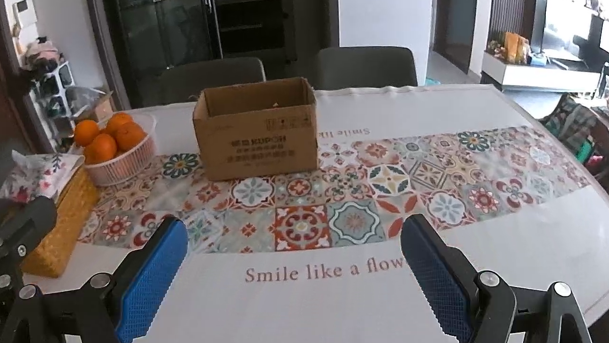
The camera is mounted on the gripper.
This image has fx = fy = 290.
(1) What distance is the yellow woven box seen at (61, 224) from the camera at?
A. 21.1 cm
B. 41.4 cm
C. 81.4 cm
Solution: B
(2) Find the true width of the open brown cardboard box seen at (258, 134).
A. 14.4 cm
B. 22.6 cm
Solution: B
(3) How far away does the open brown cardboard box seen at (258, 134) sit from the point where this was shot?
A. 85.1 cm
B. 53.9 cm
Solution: B
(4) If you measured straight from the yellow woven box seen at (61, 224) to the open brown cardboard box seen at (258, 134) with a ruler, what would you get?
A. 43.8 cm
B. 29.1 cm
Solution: A
